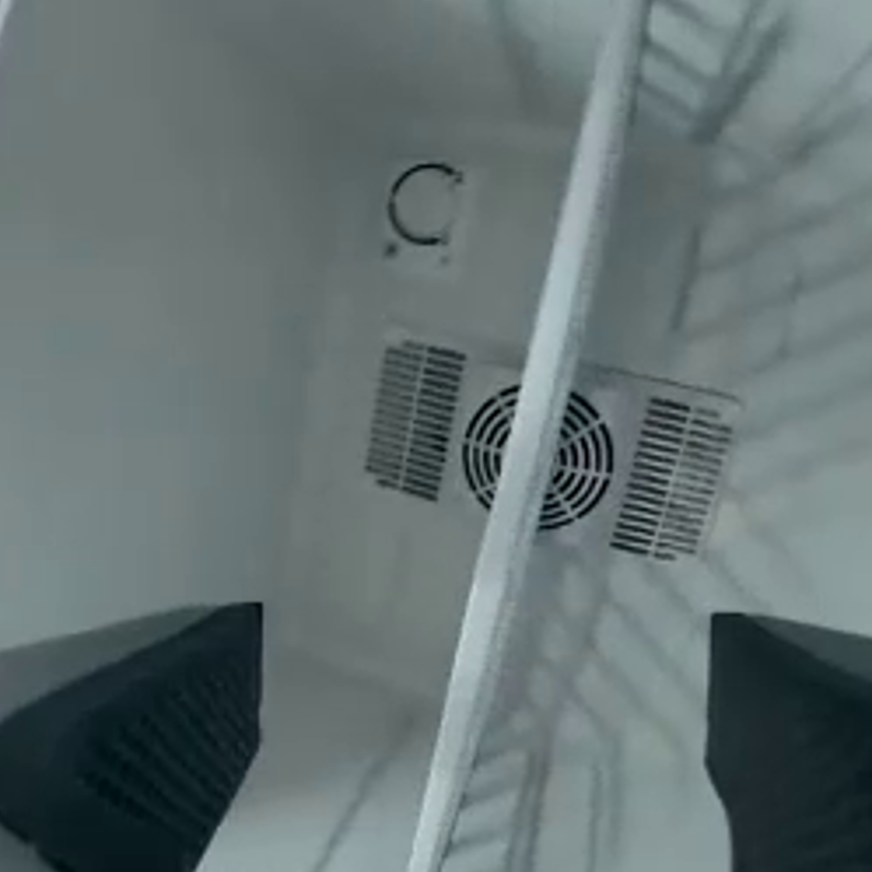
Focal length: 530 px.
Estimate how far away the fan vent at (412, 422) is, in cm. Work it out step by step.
Physical span ≈ 8.8 cm
Opposite edges: (401, 492), (426, 343)
Span in the image = √((426 − 401)² + (492 − 343)²) = 151 px
Distance from the camera = focal length × physical span ÷ span in the image = 530 × 8.8 ÷ 151 = 30.9 cm
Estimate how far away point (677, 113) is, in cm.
20.6
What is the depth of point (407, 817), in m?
0.217
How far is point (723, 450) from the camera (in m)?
0.266
